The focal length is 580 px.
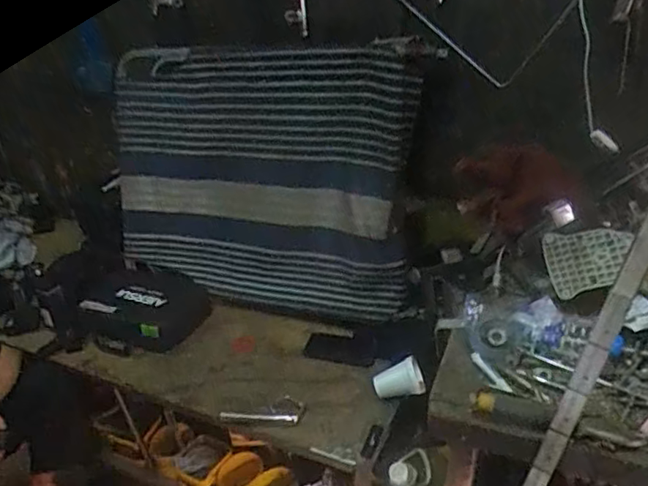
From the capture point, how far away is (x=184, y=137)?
1.495 meters

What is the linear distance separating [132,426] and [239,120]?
0.819 m

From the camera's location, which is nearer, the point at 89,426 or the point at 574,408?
the point at 574,408

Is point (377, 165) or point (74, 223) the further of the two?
point (74, 223)

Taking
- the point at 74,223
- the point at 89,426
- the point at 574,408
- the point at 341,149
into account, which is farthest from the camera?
the point at 74,223

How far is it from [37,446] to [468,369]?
3.824ft

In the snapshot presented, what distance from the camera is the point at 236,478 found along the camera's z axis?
136.9 centimetres

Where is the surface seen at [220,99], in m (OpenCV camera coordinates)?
(-0.242, -0.336, 1.350)

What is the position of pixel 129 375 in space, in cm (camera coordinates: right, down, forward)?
(-45.0, 30.8, 133.6)

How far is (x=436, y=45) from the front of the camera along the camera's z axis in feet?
3.993

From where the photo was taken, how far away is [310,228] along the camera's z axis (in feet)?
4.578

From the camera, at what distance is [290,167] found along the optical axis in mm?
1407

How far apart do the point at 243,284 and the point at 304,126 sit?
1.500ft

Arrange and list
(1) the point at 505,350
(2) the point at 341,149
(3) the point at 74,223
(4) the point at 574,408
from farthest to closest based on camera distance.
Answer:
(3) the point at 74,223 → (2) the point at 341,149 → (1) the point at 505,350 → (4) the point at 574,408

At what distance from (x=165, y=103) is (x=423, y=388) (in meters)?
0.914

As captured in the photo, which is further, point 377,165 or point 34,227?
point 34,227

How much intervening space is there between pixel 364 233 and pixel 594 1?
2.306 feet

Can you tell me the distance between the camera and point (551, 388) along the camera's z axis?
83.5cm

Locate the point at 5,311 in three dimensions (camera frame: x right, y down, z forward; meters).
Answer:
(-0.888, 0.191, 1.606)

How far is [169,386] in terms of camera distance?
1321mm

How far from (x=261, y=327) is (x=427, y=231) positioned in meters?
0.493

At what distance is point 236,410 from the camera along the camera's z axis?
1.205 metres

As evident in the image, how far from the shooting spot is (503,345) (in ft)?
2.952
